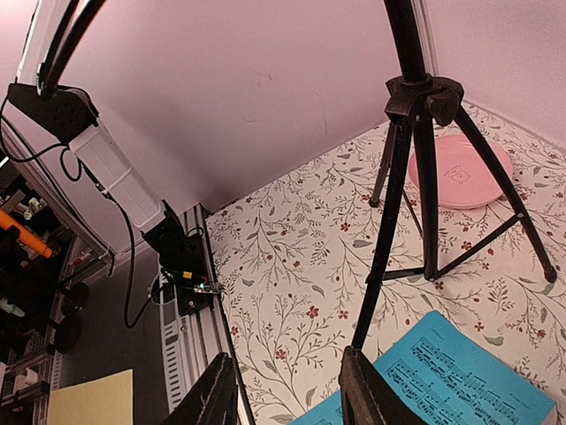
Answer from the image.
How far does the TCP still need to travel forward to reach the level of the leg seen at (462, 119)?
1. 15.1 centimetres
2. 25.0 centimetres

1

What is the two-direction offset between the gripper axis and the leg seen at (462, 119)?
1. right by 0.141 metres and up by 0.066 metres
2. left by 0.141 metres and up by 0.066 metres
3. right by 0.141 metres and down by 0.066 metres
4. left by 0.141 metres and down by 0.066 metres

1

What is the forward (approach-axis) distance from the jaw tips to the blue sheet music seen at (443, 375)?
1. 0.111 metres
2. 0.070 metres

1

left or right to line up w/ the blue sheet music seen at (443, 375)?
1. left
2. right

2

